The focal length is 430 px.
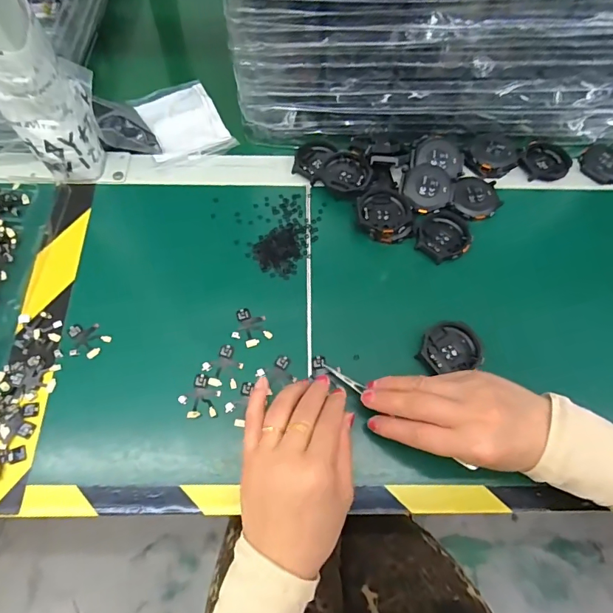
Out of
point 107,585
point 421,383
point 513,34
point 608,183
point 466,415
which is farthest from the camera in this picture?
point 107,585

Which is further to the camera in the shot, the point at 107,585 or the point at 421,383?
the point at 107,585

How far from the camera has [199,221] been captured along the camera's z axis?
1.374 feet

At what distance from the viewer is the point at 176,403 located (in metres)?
0.341

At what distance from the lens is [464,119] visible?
45.8cm

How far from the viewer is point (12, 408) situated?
13.19 inches

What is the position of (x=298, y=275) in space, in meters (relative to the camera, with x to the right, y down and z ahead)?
(-0.008, -0.029, 0.393)

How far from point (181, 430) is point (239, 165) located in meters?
0.269

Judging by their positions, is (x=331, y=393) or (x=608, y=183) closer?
(x=331, y=393)

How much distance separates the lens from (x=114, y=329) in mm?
368

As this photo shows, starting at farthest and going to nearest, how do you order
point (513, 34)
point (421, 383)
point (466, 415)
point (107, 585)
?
point (107, 585) → point (513, 34) → point (421, 383) → point (466, 415)

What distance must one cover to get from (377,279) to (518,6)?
0.249 meters

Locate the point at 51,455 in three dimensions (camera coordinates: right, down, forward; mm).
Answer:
(-195, 113, 325)

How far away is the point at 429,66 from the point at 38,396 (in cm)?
45.0

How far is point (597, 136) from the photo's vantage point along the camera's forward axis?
472 millimetres

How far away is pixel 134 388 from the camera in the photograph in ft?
1.137

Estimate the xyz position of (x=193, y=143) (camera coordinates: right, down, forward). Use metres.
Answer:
(-0.122, -0.176, 0.461)

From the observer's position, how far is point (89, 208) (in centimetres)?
42.2

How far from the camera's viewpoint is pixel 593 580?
3.215 ft

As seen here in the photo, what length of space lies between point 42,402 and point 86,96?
10.24 inches

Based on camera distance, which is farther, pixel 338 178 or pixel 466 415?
pixel 338 178

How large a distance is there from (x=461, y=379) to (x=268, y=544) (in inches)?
6.54

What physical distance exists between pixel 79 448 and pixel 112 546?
0.781 metres
